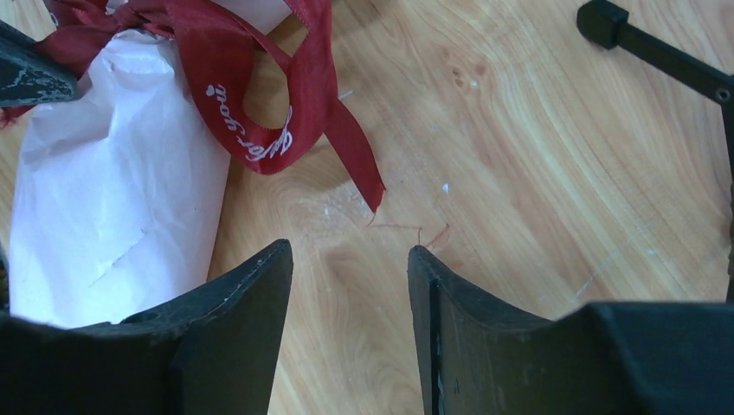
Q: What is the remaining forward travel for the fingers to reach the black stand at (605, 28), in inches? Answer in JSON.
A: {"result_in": 3}
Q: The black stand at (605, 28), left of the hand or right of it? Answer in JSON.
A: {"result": "right"}
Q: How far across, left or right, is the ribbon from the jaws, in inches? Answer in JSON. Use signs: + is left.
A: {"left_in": 2}
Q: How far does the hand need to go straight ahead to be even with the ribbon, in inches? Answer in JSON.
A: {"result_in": 2}
